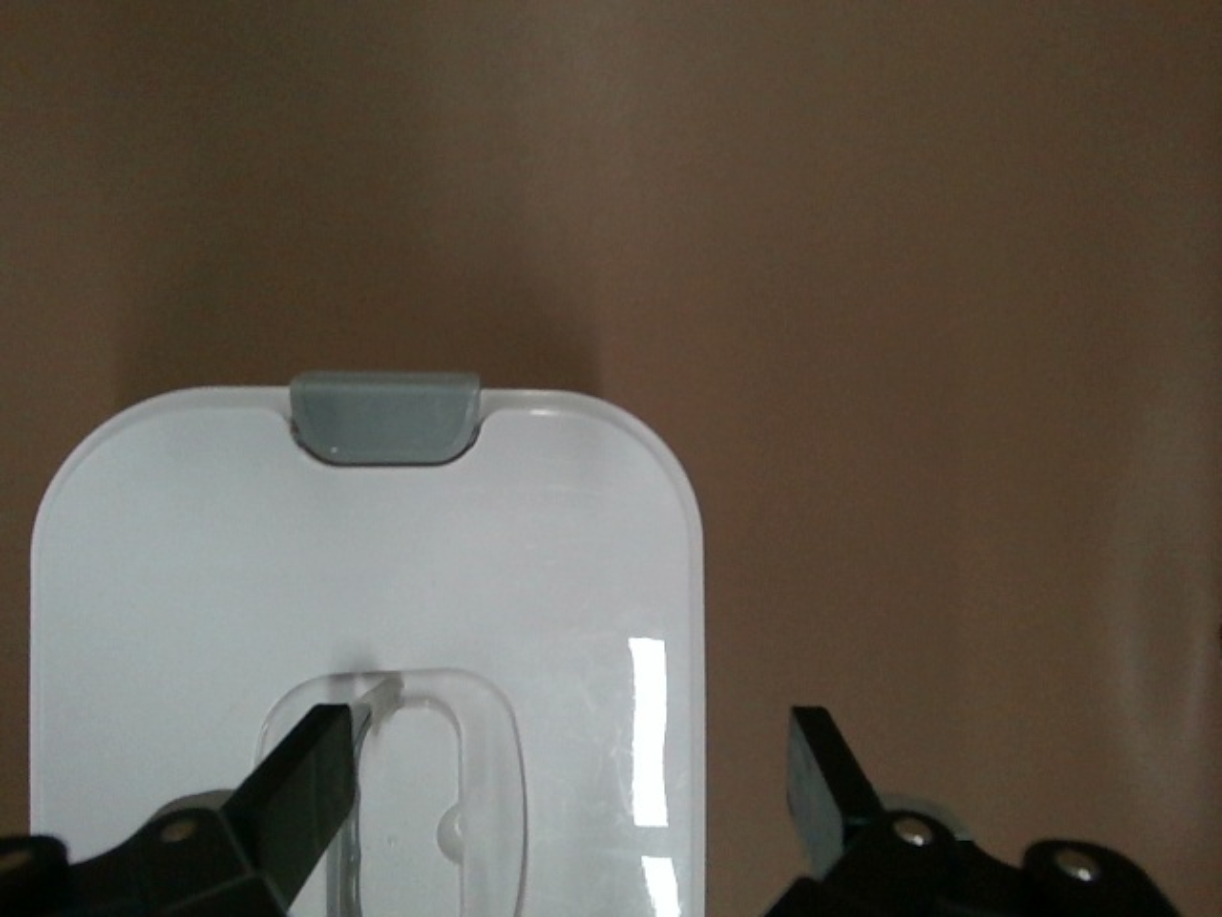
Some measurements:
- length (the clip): 2.5 inches.
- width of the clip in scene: 1.3 inches.
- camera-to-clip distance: 10.1 inches.
